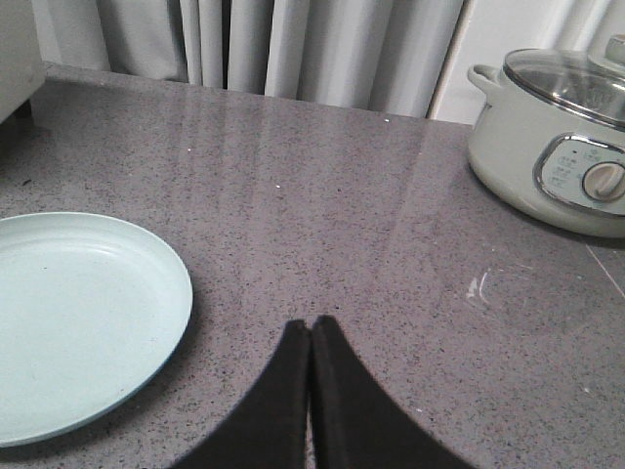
[request] Please tell me the depth of the spot at pixel (529,89) as seen from the camera.
[reply] 50.0 centimetres, roughly.
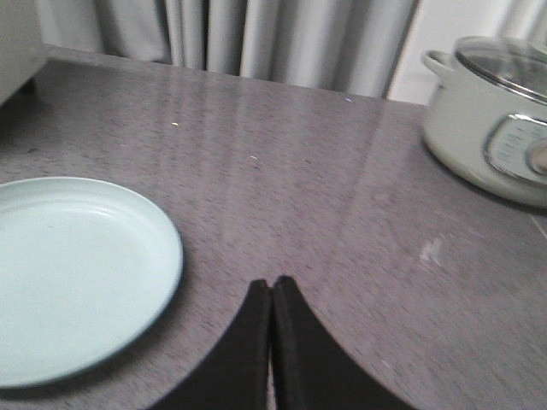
[request] Please tell me the depth of the spot at pixel (333,241) as seen from the camera.
[reply] 41.8 centimetres, roughly.
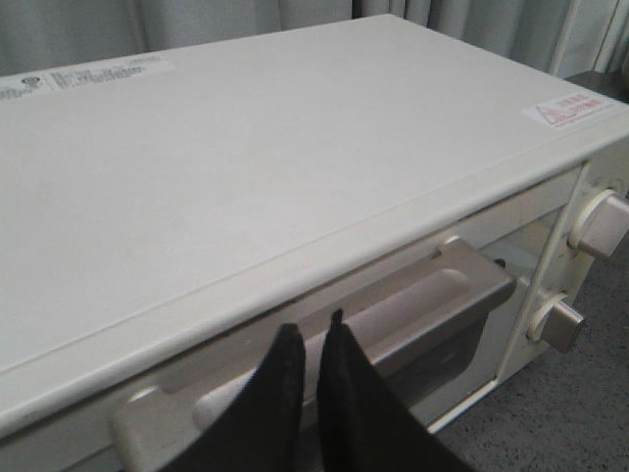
[request] Please tell me the depth of the spot at pixel (576,68) as seen from the camera.
[reply] 82.6 centimetres, roughly.
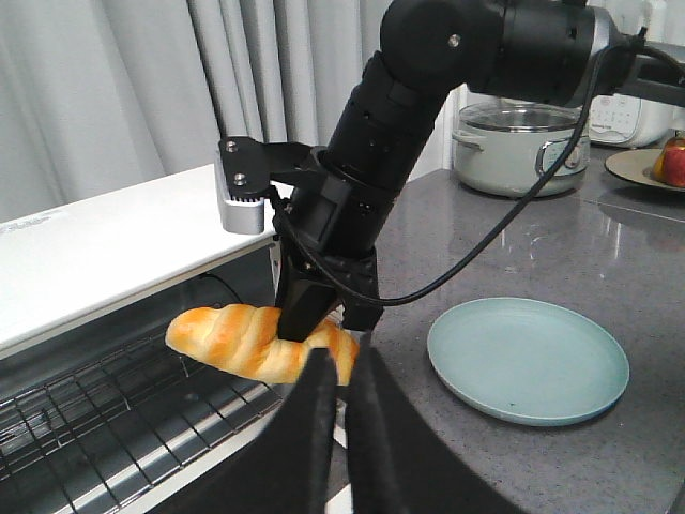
[request] Please tell me the depth of the spot at pixel (360,318) as seen from the camera.
[reply] 31.7 centimetres, roughly.
